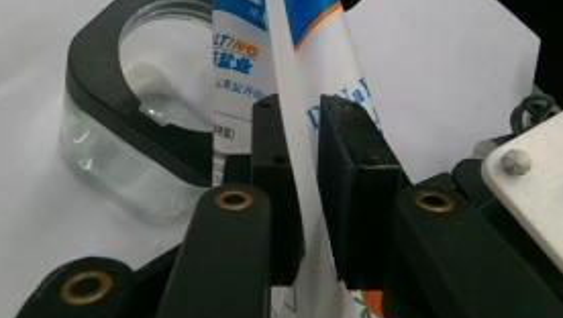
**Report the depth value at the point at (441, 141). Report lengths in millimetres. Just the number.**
329

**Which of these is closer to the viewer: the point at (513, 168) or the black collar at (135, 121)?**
point at (513, 168)

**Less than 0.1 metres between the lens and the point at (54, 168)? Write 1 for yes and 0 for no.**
0

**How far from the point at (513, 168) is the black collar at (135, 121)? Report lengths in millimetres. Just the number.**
106

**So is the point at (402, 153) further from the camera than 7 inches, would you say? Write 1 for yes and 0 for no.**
1

